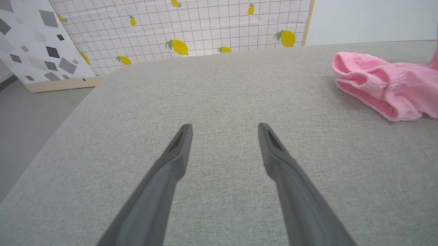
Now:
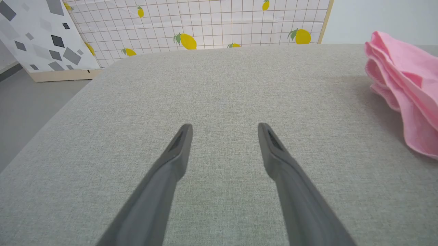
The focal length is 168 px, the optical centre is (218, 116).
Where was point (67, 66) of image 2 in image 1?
[63, 76]
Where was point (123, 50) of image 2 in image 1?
[117, 58]
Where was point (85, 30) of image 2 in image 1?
[79, 40]
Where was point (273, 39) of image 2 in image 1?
[260, 41]
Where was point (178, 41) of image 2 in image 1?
[170, 47]
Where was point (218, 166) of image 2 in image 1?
[207, 154]
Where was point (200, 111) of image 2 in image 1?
[191, 112]
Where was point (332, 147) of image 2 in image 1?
[296, 134]
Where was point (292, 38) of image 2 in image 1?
[278, 39]
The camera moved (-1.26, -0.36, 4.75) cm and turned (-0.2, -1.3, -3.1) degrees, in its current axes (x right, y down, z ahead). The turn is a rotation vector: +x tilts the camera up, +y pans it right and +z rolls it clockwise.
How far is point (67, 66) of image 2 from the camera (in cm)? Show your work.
Match in image 1: (63, 76)
Lens distortion: too large to triangulate
Estimated depth ≈ 101.7 cm
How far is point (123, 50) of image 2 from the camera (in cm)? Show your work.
Match in image 1: (117, 58)
Lens distortion: small
Without the rotation = (117, 58) rotated by (0.2, 1.3, 3.1) degrees = (125, 53)
Disparity in y = 53 − 50 = 3 px, too small to triangulate
Estimated depth ≈ 93.1 cm
